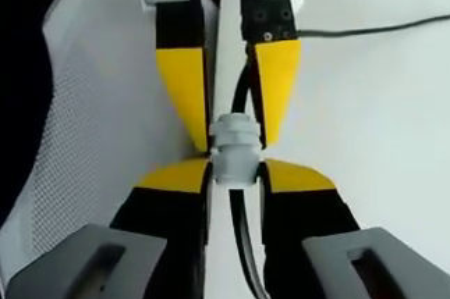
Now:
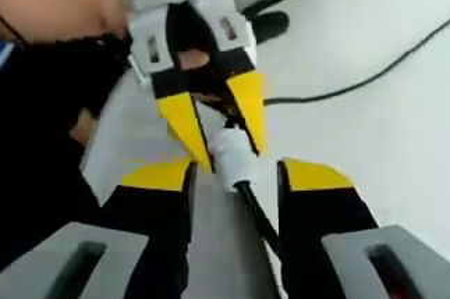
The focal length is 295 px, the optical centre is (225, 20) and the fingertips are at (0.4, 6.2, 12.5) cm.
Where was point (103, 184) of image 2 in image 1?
[64, 43]
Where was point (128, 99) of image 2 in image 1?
out of view
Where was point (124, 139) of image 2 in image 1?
out of view
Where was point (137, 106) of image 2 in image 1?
out of view
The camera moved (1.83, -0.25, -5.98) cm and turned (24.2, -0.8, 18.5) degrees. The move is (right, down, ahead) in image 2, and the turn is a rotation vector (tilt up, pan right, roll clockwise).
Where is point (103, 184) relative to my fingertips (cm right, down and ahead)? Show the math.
Same point in image 1: (64, 43)
Lens distortion: too large to triangulate
Estimated depth ≈ 25.9 cm
Right of the camera ≈ -12.9 cm
Down from the camera ≈ 17.5 cm
Offset = (right, down, depth) − fingertips = (-12.9, 17.5, 25.9) − (0.4, 6.2, 12.5) = (-13.3, 11.3, 13.4) cm
If I closed now, would that point be between the fingertips? no
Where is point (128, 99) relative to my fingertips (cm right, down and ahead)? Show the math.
Same point in image 1: out of view, so can't triangulate
Estimated depth ≈ 35.2 cm
Right of the camera ≈ -12.3 cm
Down from the camera ≈ 10.1 cm
Offset = (right, down, depth) − fingertips = (-12.3, 10.1, 35.2) − (0.4, 6.2, 12.5) = (-12.7, 3.9, 22.7) cm
If I closed now, would that point be between the fingertips? no
